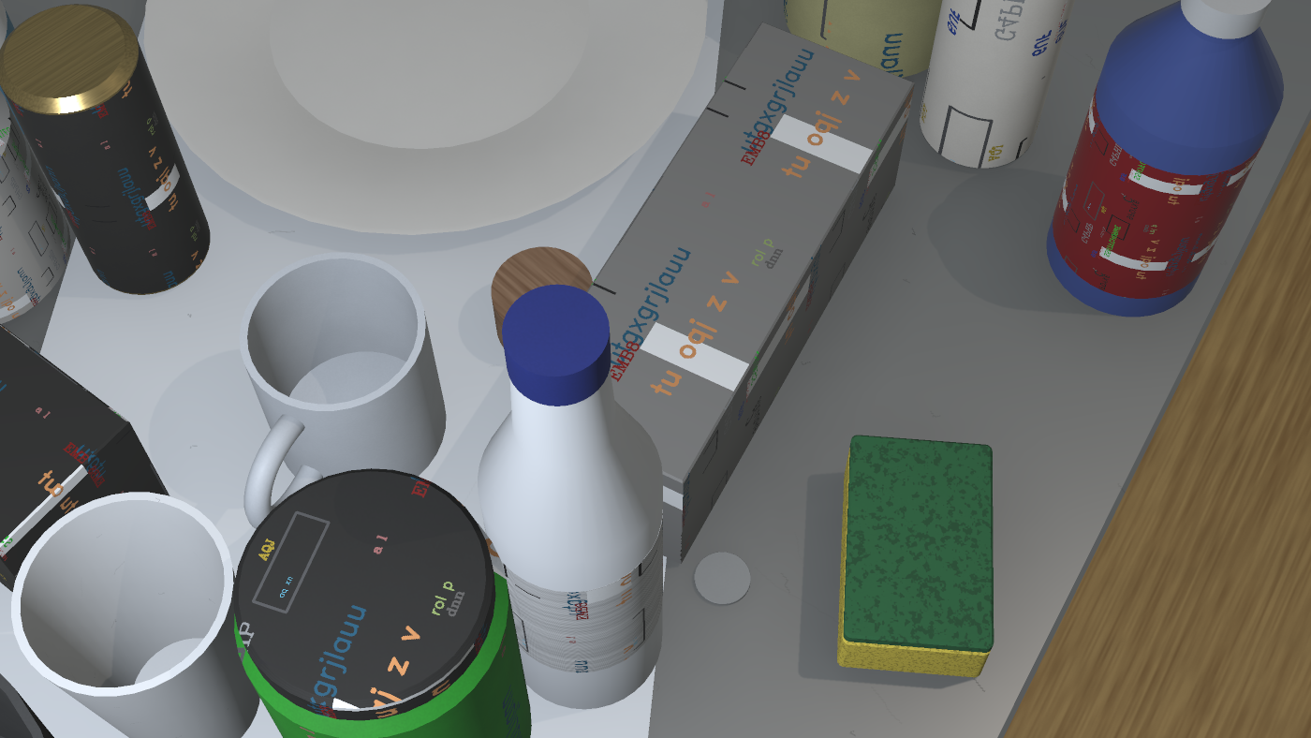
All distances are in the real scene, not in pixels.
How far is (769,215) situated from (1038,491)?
0.159 m

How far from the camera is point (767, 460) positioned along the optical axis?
2.427ft

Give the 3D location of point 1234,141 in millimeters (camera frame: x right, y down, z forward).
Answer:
(216, -85, 669)

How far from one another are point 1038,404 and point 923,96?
15.3 centimetres

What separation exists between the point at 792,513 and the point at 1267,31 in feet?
1.130

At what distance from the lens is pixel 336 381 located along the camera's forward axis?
75.3cm

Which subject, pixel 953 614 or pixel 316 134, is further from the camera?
pixel 316 134

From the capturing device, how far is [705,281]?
2.276 ft

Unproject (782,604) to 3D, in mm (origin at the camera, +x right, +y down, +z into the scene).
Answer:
(50, 93, 708)

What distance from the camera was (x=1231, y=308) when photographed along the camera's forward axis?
63.31 inches

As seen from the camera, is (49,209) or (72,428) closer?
(72,428)

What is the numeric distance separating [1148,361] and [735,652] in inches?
8.69

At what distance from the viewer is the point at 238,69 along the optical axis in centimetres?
82.9

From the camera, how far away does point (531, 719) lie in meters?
0.684

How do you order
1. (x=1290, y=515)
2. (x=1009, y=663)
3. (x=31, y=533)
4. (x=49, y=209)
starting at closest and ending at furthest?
1. (x=31, y=533)
2. (x=1009, y=663)
3. (x=49, y=209)
4. (x=1290, y=515)

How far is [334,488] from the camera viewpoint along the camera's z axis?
1.872 feet

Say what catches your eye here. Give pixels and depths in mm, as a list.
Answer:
- can (106, 146): 687 mm
- box (744, 255): 700 mm

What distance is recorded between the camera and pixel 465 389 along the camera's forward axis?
0.755 meters
